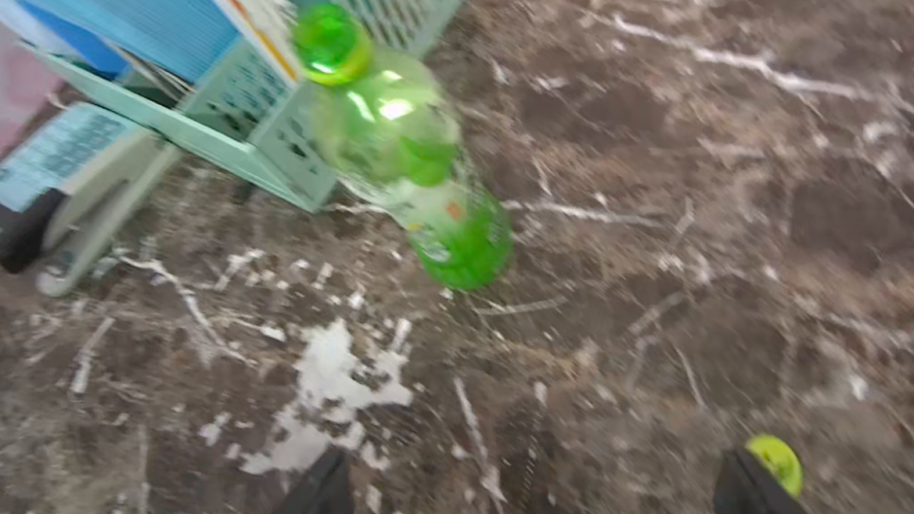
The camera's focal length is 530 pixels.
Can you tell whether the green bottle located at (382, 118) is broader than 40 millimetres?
yes
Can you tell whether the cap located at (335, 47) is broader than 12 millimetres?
yes
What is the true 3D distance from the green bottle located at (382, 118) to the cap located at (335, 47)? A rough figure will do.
3 centimetres
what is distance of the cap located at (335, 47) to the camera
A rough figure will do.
22 centimetres
